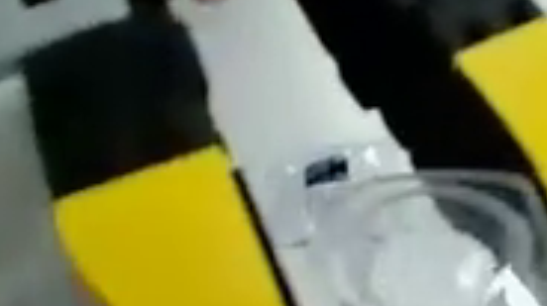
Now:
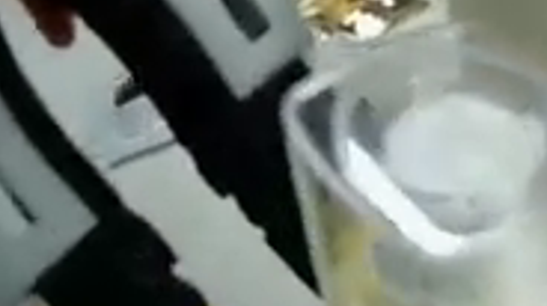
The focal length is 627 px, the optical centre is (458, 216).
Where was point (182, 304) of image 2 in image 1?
moved
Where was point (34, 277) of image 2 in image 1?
moved
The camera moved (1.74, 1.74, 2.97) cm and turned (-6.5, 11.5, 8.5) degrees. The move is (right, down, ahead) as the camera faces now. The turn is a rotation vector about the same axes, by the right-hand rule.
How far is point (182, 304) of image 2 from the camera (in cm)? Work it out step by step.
In image 1: it moved, so can't triangulate
Depth by eye: about 9.3 cm
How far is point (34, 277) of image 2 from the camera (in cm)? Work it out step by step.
In image 1: it moved, so can't triangulate
Depth by eye: about 7.8 cm
